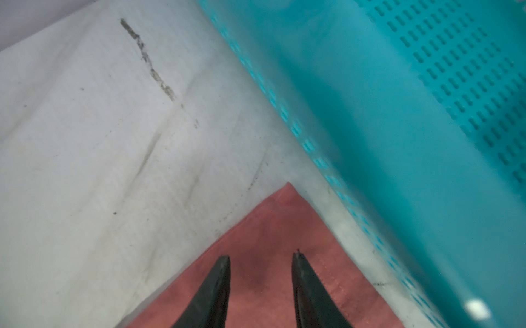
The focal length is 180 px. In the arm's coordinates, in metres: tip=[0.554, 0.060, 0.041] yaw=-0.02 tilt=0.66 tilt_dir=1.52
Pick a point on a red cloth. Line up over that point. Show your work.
Red cloth: at (282, 227)
Spot straight below the gripper: (260, 255)
Gap right in the image: about 0.015 m
Gap up in the image: about 0.016 m
Image right, in the arm's axes = (cos(yaw), sin(yaw)) = (cos(-0.02), sin(-0.02)) = (1.000, -0.020)
Image up, in the arm's axes = (-sin(yaw), cos(yaw)) = (0.020, 1.000)
Move = gap right * image right + gap up * image up = 0.015 * (1.000, -0.020) + 0.016 * (0.020, 1.000) = (0.015, 0.016) m
New position = tip + move = (0.554, 0.060) + (0.015, 0.016) = (0.569, 0.076) m
Distance to move = sqrt(0.015^2 + 0.016^2) = 0.022 m
Already lined up (within 0.02 m)? 0.022 >= 0.02, so no
